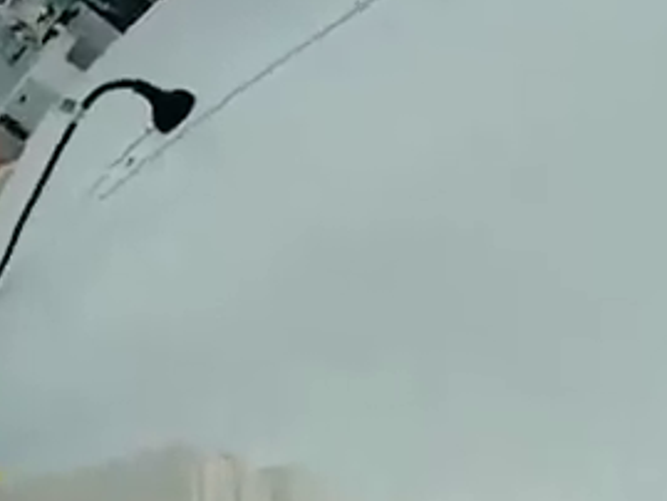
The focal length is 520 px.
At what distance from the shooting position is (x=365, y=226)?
19.3 centimetres

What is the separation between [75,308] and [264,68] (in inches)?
8.00

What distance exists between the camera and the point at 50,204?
0.497 metres

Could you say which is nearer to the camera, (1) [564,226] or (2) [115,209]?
(1) [564,226]

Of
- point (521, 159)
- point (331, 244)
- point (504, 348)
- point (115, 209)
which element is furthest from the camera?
point (115, 209)

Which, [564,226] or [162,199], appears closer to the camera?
[564,226]

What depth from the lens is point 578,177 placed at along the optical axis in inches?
5.88

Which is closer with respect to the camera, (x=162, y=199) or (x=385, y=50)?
(x=385, y=50)

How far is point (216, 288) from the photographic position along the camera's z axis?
225 millimetres

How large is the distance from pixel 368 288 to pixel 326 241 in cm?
3.4

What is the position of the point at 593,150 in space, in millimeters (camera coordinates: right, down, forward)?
(85, -33, 151)

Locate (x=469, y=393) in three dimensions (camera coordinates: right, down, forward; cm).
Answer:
(3.7, 3.6, 13.2)

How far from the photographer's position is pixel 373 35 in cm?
27.3

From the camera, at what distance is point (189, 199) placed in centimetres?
29.3

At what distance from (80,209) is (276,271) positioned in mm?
289

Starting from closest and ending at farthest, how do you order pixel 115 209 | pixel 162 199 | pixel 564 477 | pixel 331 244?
pixel 564 477 → pixel 331 244 → pixel 162 199 → pixel 115 209

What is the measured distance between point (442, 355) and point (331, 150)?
12.1 cm

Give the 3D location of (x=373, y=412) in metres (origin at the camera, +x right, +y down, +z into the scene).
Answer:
(0.013, 0.046, 0.146)

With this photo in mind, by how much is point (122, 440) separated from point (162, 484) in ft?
0.304

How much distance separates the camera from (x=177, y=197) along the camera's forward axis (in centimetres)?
30.3

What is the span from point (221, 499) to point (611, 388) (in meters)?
0.101

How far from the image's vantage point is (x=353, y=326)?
0.556 feet

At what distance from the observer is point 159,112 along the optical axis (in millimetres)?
368
